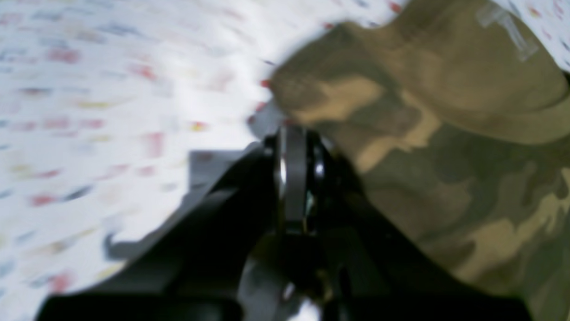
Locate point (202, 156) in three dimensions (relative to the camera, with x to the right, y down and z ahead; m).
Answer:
(-0.059, -0.003, 0.183)

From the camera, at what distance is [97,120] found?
0.19 m

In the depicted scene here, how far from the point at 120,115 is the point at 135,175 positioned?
0.157ft

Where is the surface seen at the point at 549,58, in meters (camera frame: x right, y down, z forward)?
(0.205, -0.079, 0.187)

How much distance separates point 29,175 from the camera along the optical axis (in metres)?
0.19

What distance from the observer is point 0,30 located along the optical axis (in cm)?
20.4

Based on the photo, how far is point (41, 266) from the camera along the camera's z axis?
176mm

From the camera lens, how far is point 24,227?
7.09 inches

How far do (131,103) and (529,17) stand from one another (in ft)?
1.05

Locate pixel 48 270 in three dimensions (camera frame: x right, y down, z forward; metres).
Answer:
(-0.164, 0.076, 0.175)

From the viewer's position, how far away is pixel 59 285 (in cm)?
17.2

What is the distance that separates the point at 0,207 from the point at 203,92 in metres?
0.17

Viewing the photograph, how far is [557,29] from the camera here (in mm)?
192

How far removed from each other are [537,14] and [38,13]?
404mm

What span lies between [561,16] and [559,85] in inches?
2.50

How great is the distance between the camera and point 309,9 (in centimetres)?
19.8

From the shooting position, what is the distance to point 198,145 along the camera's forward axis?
0.18 metres

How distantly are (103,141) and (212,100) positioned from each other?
85mm
